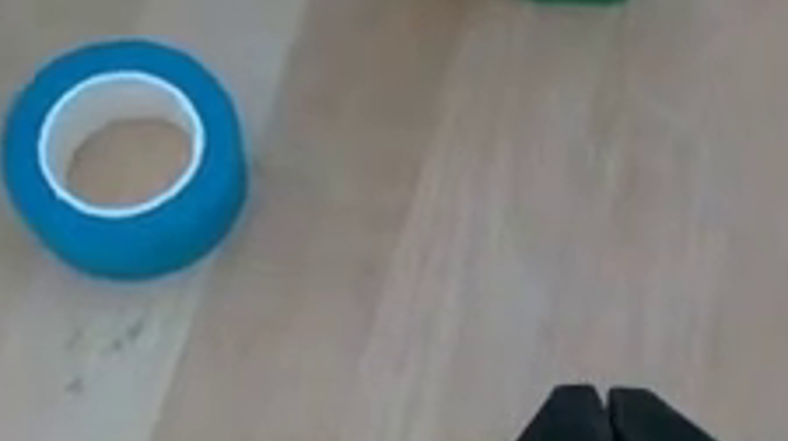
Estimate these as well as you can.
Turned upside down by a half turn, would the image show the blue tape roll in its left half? no
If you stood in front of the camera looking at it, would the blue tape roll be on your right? yes
